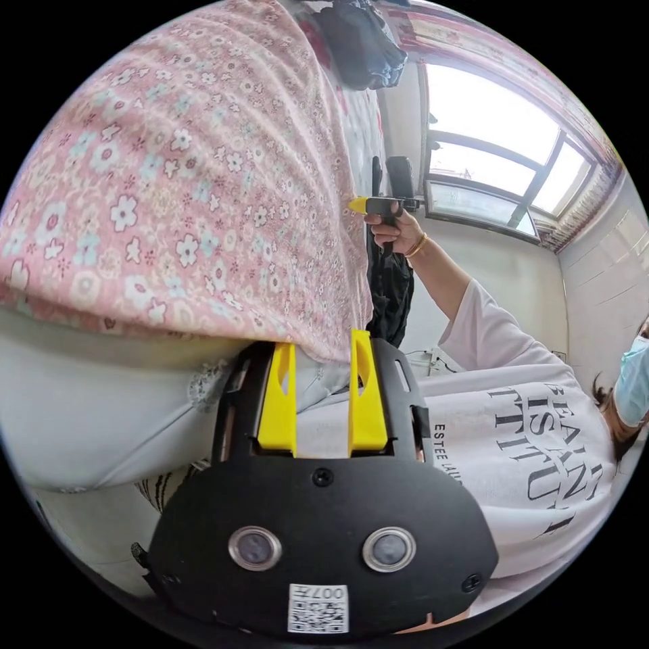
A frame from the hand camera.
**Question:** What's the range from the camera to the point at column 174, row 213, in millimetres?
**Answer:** 54 mm.

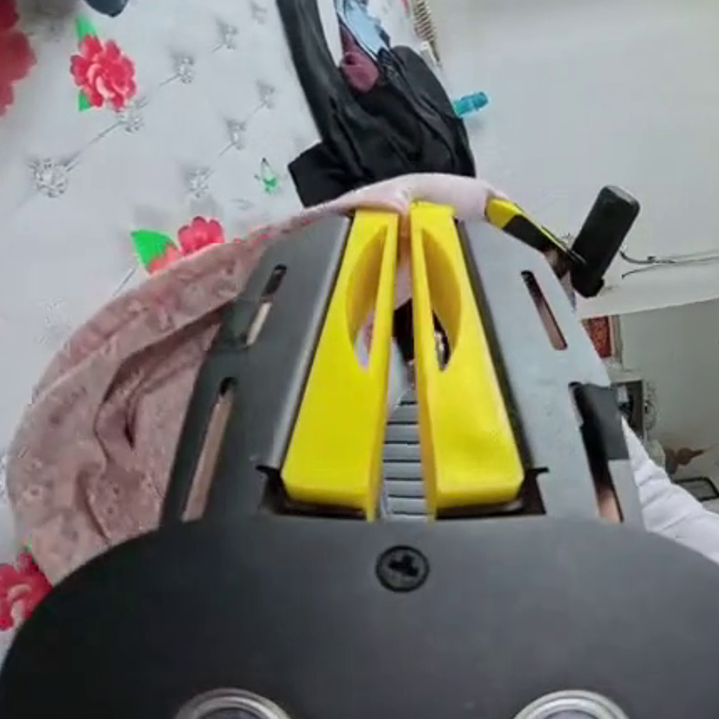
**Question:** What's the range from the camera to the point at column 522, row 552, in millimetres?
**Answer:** 58 mm.

